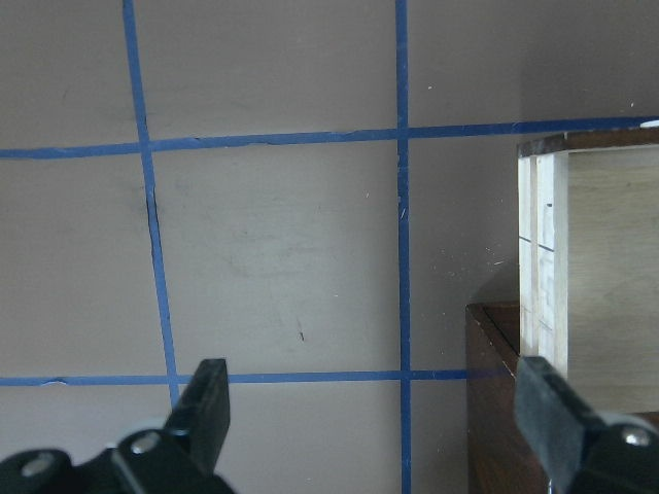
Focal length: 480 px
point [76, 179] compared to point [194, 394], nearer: Point [194, 394]
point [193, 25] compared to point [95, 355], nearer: Point [193, 25]
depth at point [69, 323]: 481 mm
